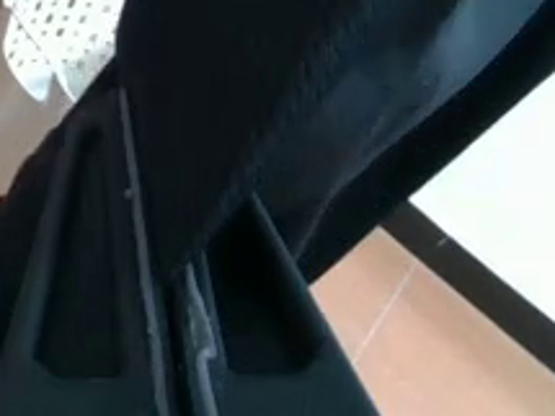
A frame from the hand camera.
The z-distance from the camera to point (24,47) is 5 feet.
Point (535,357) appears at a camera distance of 6 feet.
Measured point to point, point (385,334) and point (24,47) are 3 feet apart.
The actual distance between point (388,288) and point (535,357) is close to 1 foot.
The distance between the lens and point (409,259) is 6 feet.
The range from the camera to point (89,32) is 5 feet.
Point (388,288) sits 6 feet from the camera.
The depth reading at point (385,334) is 5 feet.
